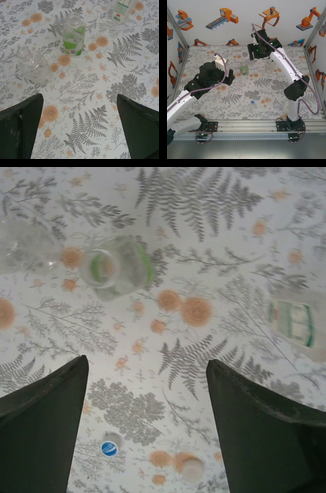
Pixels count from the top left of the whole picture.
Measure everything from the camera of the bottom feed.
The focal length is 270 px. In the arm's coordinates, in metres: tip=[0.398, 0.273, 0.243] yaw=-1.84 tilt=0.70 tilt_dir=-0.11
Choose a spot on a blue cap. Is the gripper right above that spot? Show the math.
Blue cap: at (110, 447)
Going straight down, the gripper lands at: (171, 314)
Gap right in the image ≈ -0.089 m
Gap up in the image ≈ -0.207 m
Image right, in the arm's axes = (cos(yaw), sin(yaw)) = (cos(-1.84), sin(-1.84)) = (-0.266, -0.964)
Image up, in the arm's axes = (-sin(yaw), cos(yaw)) = (0.964, -0.266)
Move = gap right · image right + gap up · image up = -0.089 · (-0.266, -0.964) + (-0.207) · (0.964, -0.266) = (-0.176, 0.141) m
New position = tip + move = (0.398, 0.273) + (-0.176, 0.141) = (0.222, 0.414) m
Length of the move = √((-0.176)² + 0.141²) = 0.226 m
Lined up (within 0.02 m)? 0.226 ≥ 0.02, so no
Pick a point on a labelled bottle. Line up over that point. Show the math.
Labelled bottle: at (308, 327)
Going straight down, the gripper lands at: (171, 314)
Gap right in the image ≈ 0.132 m
Gap up in the image ≈ 0.005 m (measured in the arm's xy plane; from this camera angle, the point appears below the landing spot)
Image right, in the arm's axes = (cos(yaw), sin(yaw)) = (cos(-1.84), sin(-1.84)) = (-0.266, -0.964)
Image up, in the arm's axes = (-sin(yaw), cos(yaw)) = (0.964, -0.266)
Move = gap right · image right + gap up · image up = 0.132 · (-0.266, -0.964) + 0.005 · (0.964, -0.266) = (-0.030, -0.129) m
New position = tip + move = (0.398, 0.273) + (-0.030, -0.129) = (0.368, 0.144) m
Length of the move = √((-0.030)² + (-0.129)²) = 0.132 m
Lined up to begin with (within 0.02 m)? 0.132 ≥ 0.02, so no
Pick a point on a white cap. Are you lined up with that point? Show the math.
White cap: at (191, 466)
Going straight down, the gripper lands at: (171, 314)
Gap right in the image ≈ 0.036 m
Gap up in the image ≈ -0.237 m
Image right, in the arm's axes = (cos(yaw), sin(yaw)) = (cos(-1.84), sin(-1.84)) = (-0.266, -0.964)
Image up, in the arm's axes = (-sin(yaw), cos(yaw)) = (0.964, -0.266)
Move = gap right · image right + gap up · image up = 0.036 · (-0.266, -0.964) + (-0.237) · (0.964, -0.266) = (-0.238, 0.028) m
New position = tip + move = (0.398, 0.273) + (-0.238, 0.028) = (0.160, 0.301) m
Length of the move = √((-0.238)² + 0.028²) = 0.240 m
Lined up (within 0.02 m)? 0.240 ≥ 0.02, so no
